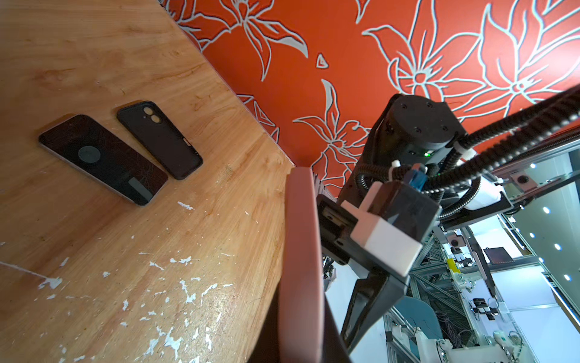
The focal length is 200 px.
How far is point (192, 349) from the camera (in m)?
0.298
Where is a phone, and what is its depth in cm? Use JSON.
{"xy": [79, 140], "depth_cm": 28.9}
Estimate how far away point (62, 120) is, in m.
0.292
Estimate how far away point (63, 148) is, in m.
0.273
